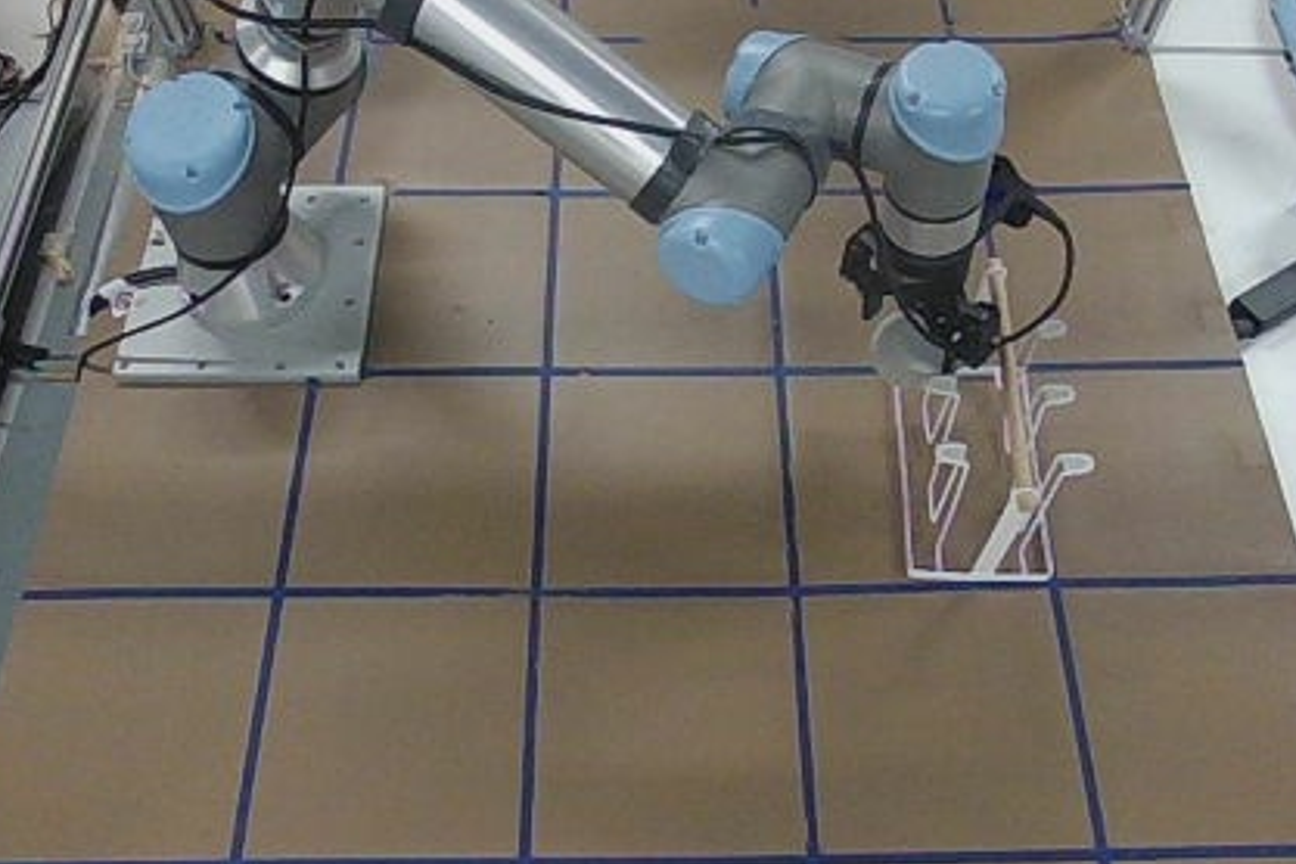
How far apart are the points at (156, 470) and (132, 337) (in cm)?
15.9
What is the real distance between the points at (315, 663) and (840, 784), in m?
0.475
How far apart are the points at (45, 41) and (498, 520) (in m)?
1.874
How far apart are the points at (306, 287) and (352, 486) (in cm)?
22.6
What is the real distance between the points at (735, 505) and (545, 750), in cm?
29.1
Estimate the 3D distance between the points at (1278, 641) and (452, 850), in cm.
75.0
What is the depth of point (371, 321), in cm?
120.2
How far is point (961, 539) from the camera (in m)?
1.076
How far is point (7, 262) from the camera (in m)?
2.093
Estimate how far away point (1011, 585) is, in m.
1.059
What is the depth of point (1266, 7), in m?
1.546
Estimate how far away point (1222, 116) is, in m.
1.451
